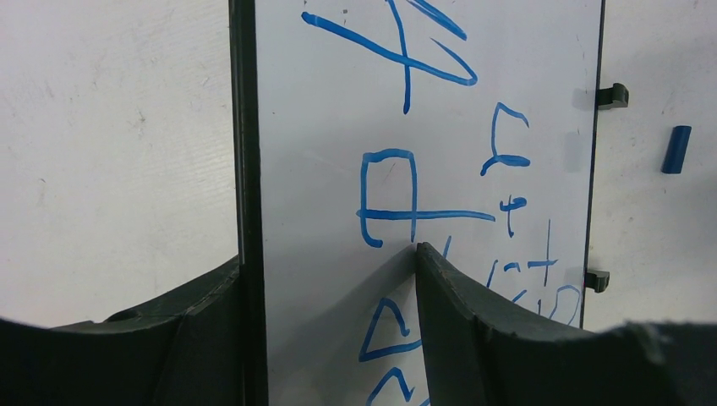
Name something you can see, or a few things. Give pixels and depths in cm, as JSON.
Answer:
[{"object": "small blue cap", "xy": [675, 149], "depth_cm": 31.0}]

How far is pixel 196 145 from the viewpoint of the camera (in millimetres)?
298

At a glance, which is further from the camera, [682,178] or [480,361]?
[682,178]

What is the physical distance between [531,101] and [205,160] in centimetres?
24.4

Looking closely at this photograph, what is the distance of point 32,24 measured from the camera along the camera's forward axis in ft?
0.92

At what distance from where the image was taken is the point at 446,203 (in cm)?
16.7

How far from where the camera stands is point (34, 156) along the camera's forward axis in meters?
0.29

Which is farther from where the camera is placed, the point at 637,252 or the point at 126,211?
the point at 637,252

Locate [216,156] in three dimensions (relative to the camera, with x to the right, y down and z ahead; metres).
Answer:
(-0.115, -0.042, 0.299)

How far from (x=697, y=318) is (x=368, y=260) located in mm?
380

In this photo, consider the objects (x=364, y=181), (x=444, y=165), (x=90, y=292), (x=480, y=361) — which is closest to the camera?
(x=480, y=361)

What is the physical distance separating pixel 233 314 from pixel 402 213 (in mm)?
77

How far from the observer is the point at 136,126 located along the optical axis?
293mm

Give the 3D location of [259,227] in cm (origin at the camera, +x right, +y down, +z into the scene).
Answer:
(-2.9, 0.6, 11.0)

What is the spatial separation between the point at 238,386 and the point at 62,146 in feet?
0.98

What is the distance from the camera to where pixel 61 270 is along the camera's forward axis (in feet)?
1.00

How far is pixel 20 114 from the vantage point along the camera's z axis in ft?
0.95

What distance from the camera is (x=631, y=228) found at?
0.32m
